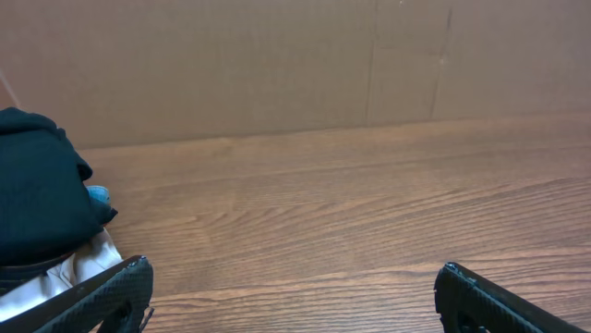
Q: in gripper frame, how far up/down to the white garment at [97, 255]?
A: down: 13.1 cm
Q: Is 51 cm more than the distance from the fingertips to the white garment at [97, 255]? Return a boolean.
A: true
